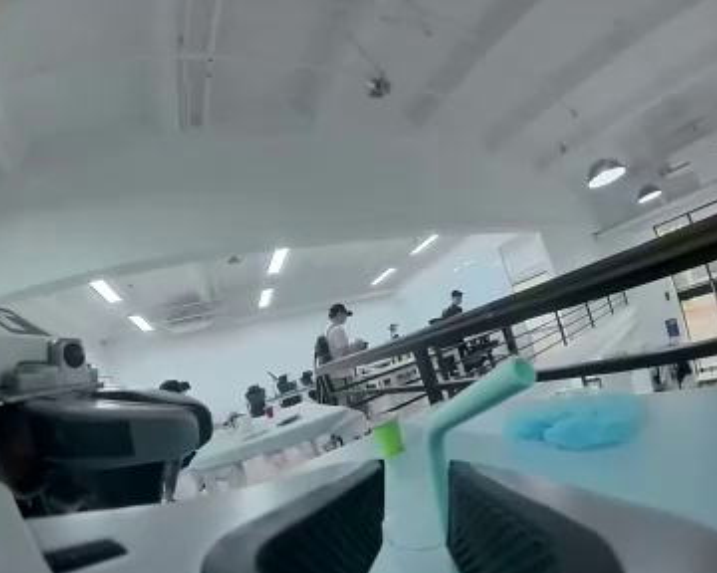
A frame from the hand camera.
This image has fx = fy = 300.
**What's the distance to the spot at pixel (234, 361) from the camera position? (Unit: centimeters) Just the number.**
618.2

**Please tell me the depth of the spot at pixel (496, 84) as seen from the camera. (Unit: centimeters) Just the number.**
337.6

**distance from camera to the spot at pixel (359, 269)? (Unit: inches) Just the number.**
226.9

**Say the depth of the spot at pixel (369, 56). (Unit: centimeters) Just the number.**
261.9

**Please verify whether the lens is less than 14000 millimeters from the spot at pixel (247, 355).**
Yes

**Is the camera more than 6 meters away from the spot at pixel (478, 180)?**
No

